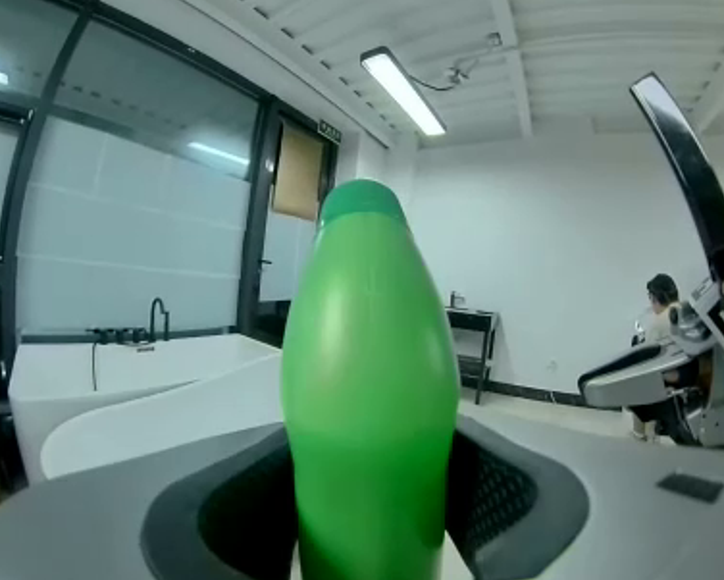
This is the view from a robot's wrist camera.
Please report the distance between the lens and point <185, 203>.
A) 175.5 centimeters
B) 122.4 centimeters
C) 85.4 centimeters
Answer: A
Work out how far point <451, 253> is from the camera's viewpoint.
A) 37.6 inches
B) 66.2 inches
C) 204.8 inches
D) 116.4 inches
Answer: D
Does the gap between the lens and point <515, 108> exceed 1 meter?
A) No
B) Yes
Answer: B
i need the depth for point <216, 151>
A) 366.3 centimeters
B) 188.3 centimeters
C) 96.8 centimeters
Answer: B
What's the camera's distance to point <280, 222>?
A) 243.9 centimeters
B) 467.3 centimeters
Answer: A
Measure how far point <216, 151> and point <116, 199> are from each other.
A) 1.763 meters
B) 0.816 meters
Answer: B
